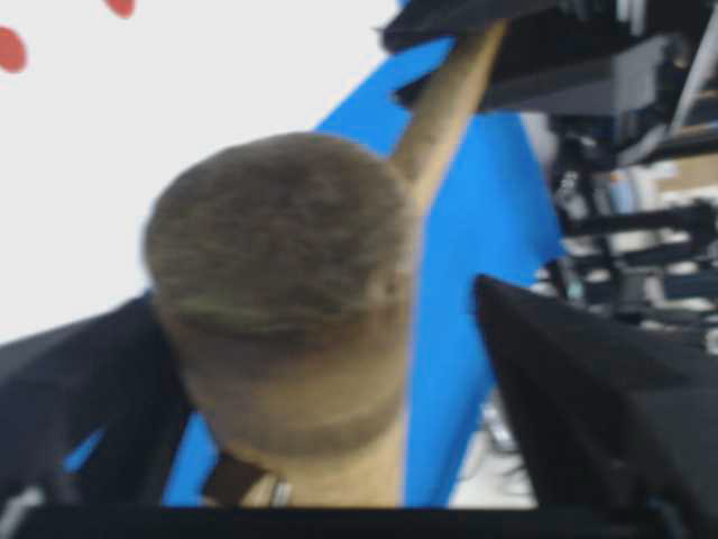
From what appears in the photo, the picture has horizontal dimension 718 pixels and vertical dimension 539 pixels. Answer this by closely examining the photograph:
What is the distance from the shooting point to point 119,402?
0.107 metres

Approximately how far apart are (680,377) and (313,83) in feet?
1.225

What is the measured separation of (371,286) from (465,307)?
0.507m

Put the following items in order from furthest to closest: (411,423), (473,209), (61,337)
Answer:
(473,209)
(411,423)
(61,337)

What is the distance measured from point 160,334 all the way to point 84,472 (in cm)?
3.0

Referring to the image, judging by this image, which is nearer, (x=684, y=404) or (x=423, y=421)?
(x=684, y=404)

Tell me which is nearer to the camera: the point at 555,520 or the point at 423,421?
the point at 555,520

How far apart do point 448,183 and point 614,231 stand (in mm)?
314

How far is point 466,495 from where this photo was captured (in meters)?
0.643

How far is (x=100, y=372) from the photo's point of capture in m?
0.100

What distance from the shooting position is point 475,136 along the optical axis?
633mm

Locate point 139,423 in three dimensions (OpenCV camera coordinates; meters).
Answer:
(-0.039, 0.030, 0.134)

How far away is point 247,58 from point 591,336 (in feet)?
1.051

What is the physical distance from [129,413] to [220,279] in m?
0.051

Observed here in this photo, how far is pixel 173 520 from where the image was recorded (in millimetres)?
80

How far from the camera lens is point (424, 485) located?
1.691 feet

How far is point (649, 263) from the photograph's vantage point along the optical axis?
3.038 ft

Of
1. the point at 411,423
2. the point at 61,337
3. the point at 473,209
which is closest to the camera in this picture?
the point at 61,337

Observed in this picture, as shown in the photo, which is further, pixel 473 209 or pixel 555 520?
pixel 473 209

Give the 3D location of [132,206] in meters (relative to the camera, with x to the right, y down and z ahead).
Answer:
(-0.097, -0.027, 0.322)

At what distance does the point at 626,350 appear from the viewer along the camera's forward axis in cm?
10.6

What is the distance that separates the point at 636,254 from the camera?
90.6cm

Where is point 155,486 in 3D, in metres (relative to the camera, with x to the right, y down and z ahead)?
(-0.034, 0.039, 0.125)
